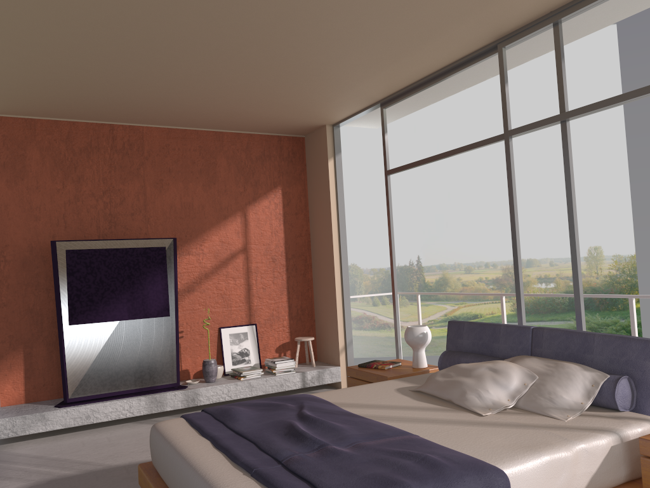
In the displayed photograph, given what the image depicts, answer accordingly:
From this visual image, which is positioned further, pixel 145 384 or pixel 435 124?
pixel 435 124

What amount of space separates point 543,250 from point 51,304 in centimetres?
2013

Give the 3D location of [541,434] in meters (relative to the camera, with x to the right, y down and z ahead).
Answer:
(1.04, 0.92, 2.71)

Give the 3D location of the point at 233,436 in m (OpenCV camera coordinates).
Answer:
(-0.48, 1.00, 2.93)

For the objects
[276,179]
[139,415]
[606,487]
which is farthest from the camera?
[276,179]

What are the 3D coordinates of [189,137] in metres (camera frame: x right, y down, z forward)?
(-1.58, -1.24, 6.55)

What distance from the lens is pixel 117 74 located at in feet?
15.5

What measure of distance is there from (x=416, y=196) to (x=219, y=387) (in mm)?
18392

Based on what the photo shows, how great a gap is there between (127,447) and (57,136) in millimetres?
3244

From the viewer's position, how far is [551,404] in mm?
3051

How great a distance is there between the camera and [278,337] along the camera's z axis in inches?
272

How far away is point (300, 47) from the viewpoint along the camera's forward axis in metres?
4.40

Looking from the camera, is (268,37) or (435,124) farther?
(435,124)

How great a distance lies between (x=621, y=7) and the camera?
403cm

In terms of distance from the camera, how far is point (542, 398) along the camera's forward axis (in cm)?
311

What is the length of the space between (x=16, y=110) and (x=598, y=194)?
2142cm

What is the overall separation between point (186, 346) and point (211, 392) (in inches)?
28.7

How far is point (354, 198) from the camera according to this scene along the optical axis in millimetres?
23812

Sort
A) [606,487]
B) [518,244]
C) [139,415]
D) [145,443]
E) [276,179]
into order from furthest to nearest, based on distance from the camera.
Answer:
[276,179]
[139,415]
[145,443]
[518,244]
[606,487]

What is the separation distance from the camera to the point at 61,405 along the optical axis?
5.32 m

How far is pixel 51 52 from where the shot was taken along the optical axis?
4212 mm

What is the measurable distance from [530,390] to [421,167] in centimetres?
2071

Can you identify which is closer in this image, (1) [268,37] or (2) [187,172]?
(1) [268,37]
